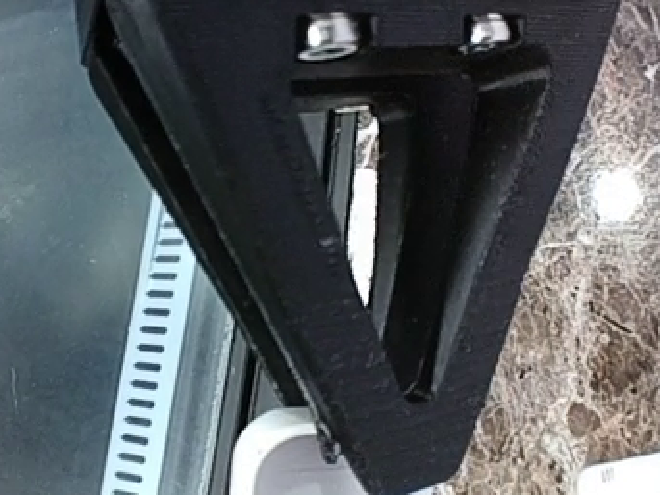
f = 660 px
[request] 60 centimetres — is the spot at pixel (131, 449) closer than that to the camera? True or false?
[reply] true
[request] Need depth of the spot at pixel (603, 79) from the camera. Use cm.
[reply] approximately 34.4 centimetres
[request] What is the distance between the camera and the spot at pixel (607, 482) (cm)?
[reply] approximately 26.7 centimetres
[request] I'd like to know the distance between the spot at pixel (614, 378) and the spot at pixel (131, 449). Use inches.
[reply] approximately 10.3 inches
